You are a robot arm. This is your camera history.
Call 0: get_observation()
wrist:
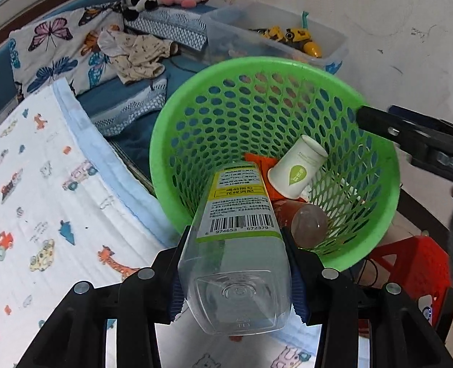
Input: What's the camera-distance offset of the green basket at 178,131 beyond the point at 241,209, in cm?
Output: 13.3 cm
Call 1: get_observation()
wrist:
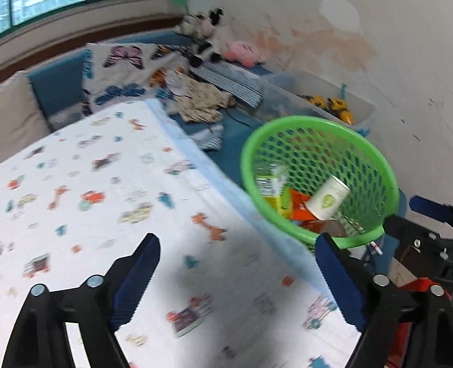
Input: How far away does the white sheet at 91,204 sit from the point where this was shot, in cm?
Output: 28.6 cm
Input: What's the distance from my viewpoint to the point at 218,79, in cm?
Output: 108.7 cm
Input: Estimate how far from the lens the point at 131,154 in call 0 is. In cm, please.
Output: 61.0 cm
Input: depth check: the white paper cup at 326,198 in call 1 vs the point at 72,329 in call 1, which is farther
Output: the white paper cup at 326,198 in call 1
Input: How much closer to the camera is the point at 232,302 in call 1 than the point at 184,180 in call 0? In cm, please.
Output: 5.0 cm
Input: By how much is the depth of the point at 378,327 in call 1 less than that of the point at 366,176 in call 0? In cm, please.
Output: 19.3 cm
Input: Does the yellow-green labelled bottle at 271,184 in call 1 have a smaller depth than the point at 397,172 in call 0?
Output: no
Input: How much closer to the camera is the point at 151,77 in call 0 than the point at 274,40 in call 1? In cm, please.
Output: 21.8 cm
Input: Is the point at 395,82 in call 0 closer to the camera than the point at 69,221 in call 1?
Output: no
